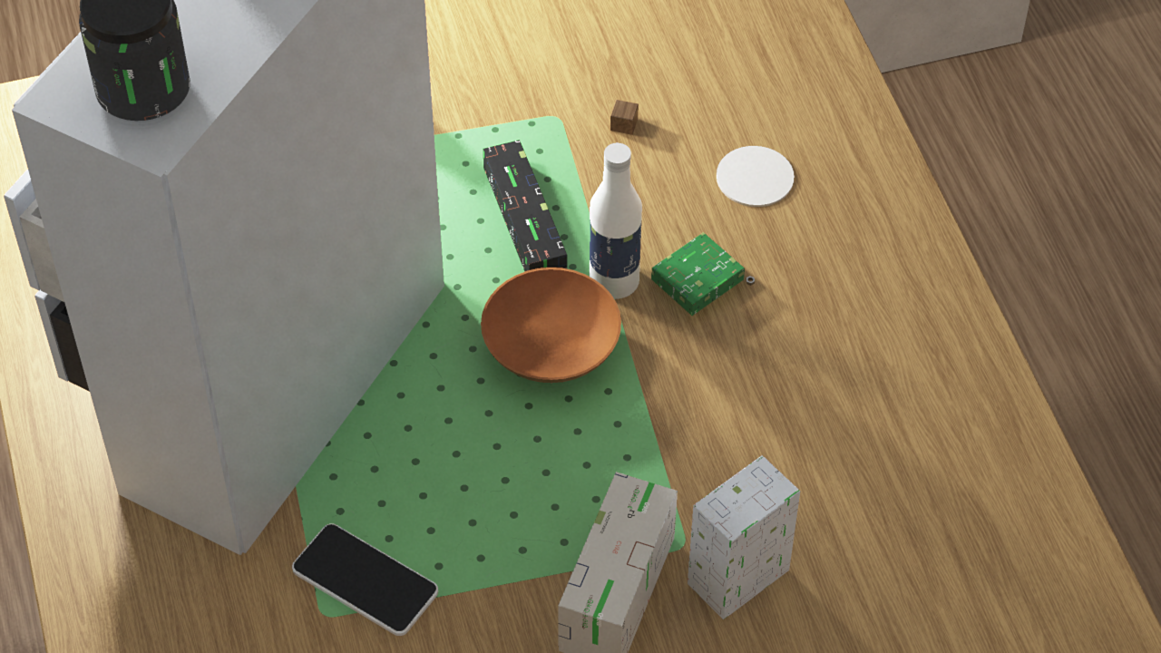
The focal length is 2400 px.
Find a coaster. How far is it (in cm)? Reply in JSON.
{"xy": [755, 176], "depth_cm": 297.8}
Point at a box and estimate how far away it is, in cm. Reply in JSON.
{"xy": [697, 274], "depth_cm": 286.0}
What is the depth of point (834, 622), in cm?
260.4
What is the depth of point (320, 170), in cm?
242.7
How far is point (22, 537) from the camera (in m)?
3.500
